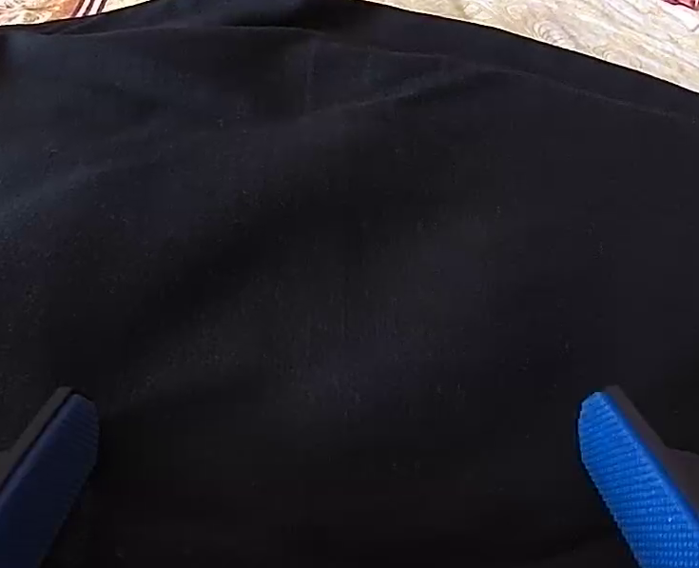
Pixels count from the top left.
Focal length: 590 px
pixel [310, 230] distance from lens	14.8 centimeters
pixel [325, 424] depth (from camera)	11.5 centimeters
range to pixel [436, 493]	10.7 centimeters
range to pixel [135, 294]	12.8 centimeters
